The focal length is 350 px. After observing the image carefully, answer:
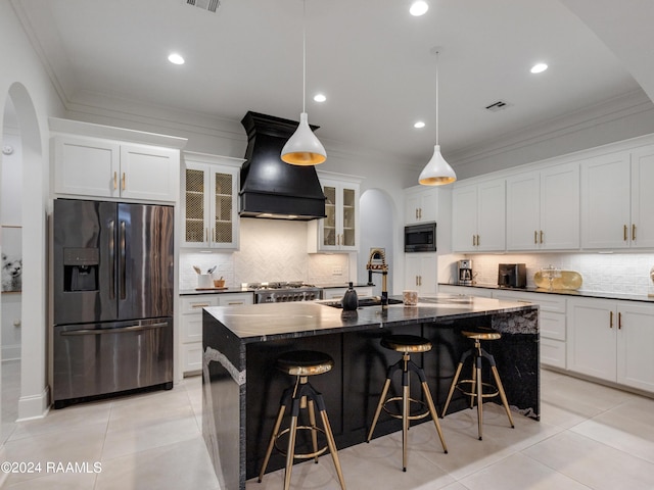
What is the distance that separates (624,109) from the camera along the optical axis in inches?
150

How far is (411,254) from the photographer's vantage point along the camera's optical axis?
5.87m

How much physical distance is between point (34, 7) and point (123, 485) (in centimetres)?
312

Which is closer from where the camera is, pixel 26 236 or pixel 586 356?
pixel 26 236

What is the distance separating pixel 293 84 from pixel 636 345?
4.14 metres

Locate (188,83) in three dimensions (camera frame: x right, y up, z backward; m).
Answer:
(-1.39, 1.62, -3.55)

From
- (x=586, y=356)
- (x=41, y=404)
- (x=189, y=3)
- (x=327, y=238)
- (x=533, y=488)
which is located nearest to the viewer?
(x=533, y=488)

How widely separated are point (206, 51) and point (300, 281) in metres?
3.05

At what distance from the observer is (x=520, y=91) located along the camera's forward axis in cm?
369

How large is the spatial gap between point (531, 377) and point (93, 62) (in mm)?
4679

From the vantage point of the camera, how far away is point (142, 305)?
335 centimetres

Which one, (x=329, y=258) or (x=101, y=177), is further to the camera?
(x=329, y=258)

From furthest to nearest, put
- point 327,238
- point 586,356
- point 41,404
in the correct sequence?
point 327,238
point 586,356
point 41,404

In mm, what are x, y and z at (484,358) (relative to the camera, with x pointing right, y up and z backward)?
(1350, -975, -3031)

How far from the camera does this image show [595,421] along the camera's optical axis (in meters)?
2.82

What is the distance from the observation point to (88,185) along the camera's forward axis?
10.6ft

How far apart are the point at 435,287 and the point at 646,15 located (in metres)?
4.18

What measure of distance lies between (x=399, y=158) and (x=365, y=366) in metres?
4.28

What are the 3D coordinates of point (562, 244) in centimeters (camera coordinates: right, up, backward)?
(273, 1, -411)

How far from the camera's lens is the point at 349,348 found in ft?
8.16

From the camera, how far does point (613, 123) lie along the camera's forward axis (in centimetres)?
394

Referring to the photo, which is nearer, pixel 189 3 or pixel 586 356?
pixel 189 3

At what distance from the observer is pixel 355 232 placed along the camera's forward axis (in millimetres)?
5281
